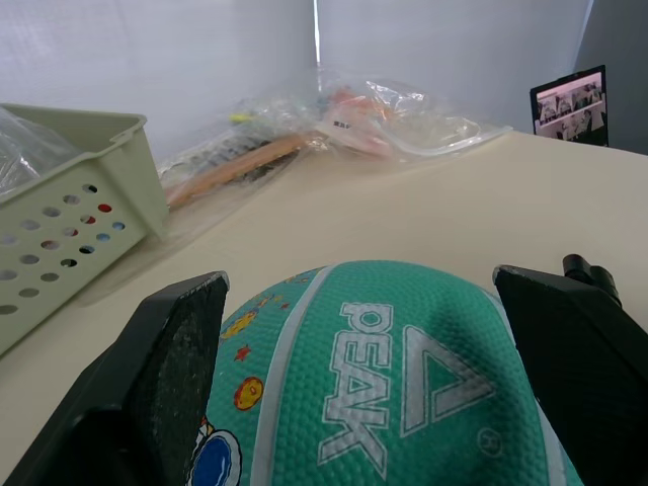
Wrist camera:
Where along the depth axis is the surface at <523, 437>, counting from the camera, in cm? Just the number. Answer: 8.5
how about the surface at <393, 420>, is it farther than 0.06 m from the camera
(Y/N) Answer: Y
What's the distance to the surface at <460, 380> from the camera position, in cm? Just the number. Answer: 9.4
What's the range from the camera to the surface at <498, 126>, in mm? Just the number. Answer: 633
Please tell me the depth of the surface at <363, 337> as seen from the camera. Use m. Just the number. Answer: 0.104
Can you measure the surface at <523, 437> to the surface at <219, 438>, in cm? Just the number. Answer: 6.9
